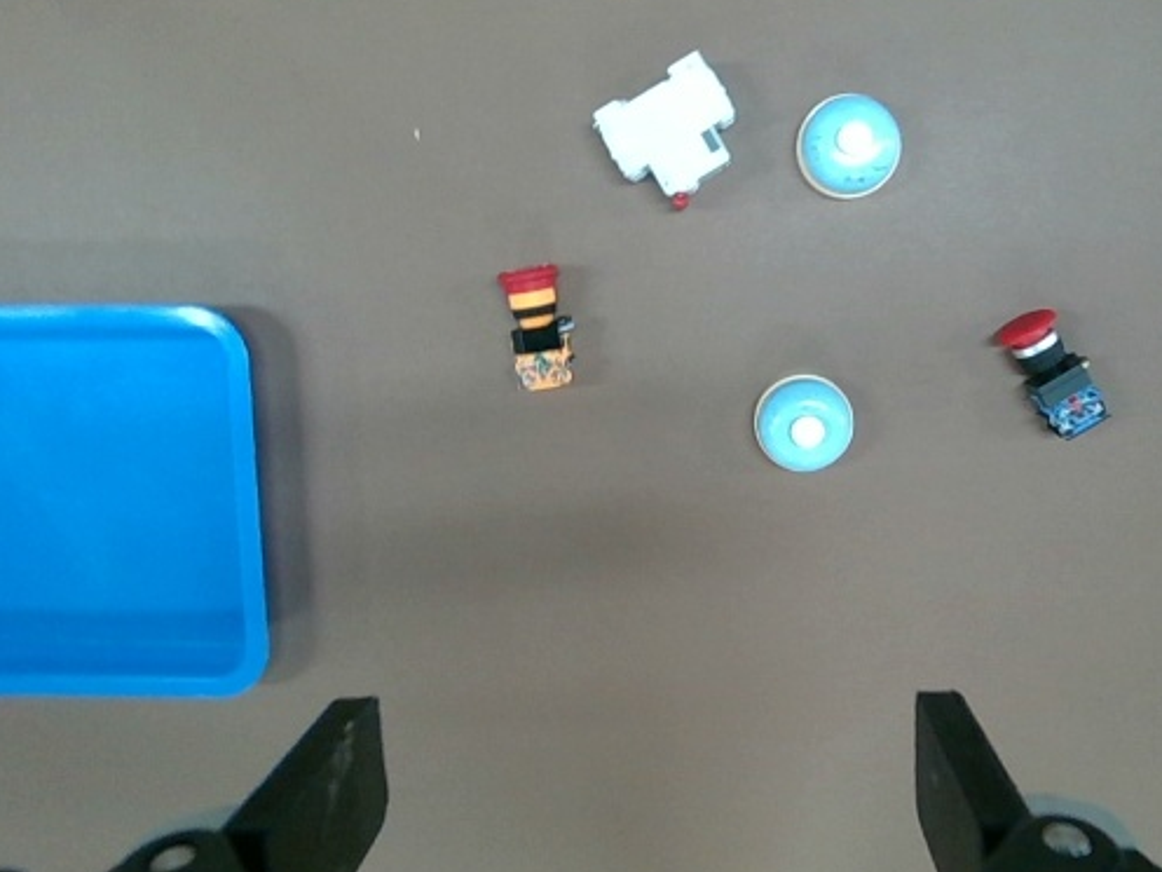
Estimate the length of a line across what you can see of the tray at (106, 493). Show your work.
Real size ≈ 26.1 cm
Edge pixels: (111, 308), (111, 692)
Apparent size = 692 - 308 = 384 px
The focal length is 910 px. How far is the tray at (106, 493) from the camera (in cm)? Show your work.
Distance from the camera = focal length * real size / apparent size = 910 * 26.1 / 384 = 61.9 cm
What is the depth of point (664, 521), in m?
0.611
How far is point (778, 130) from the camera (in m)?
0.575
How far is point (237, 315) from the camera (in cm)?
60.4
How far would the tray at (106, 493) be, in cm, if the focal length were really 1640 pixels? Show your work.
Distance from the camera = focal length * real size / apparent size = 1640 * 26.1 / 384 = 111.5 cm
